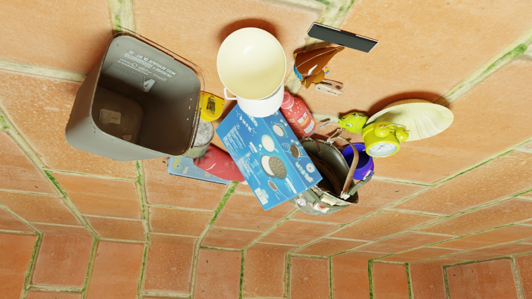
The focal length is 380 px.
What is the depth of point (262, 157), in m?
0.83
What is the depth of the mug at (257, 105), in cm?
73.2
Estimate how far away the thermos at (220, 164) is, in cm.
114.9
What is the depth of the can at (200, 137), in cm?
93.8
